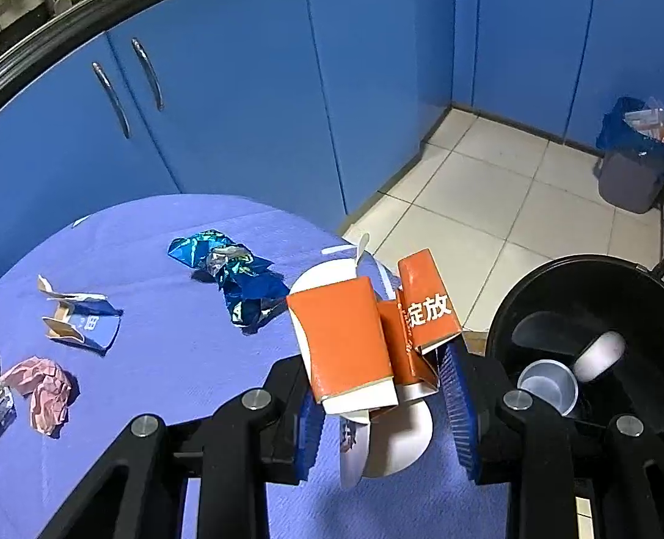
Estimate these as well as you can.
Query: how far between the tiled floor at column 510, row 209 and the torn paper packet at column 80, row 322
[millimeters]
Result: roughly 1065 millimeters
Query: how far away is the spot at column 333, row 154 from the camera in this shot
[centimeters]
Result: roughly 84.6 centimeters
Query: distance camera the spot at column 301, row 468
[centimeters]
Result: roughly 6.9 centimeters
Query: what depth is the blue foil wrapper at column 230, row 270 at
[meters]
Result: roughly 0.226 meters
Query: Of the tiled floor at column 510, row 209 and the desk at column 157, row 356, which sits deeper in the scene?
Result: the tiled floor
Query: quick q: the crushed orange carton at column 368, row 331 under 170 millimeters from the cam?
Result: yes
